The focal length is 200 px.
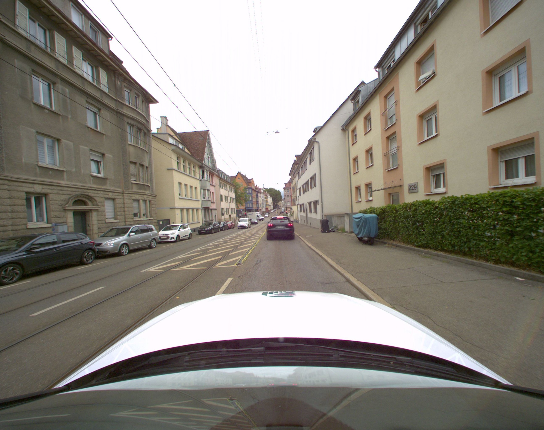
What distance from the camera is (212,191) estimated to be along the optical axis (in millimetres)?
39209

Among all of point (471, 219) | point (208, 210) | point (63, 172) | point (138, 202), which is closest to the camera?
point (471, 219)

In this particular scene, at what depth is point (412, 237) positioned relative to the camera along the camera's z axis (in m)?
7.24

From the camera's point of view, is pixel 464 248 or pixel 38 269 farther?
pixel 38 269

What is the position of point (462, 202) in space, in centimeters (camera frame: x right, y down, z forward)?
(464, -28, 505)

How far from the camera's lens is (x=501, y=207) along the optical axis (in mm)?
4231

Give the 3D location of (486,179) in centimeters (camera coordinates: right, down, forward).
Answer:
(736, -119, 710)

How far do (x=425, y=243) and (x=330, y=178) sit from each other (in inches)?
577

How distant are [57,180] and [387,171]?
19.8 m

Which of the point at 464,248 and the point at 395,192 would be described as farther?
the point at 395,192

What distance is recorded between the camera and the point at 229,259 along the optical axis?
8072mm

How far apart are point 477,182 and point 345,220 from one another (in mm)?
7519

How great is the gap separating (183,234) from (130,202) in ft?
16.4

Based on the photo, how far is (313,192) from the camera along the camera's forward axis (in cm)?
2356

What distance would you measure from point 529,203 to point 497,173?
4484 millimetres

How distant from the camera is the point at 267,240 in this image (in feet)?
46.8

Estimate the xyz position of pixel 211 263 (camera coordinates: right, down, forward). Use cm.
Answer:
(-236, 178, 740)

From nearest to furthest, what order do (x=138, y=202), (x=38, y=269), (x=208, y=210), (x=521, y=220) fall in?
(x=521, y=220)
(x=38, y=269)
(x=138, y=202)
(x=208, y=210)

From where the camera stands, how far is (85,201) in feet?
43.7

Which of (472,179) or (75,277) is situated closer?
(75,277)

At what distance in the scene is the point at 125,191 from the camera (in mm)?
16634

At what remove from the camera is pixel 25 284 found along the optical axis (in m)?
5.97

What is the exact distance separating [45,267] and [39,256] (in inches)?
17.5
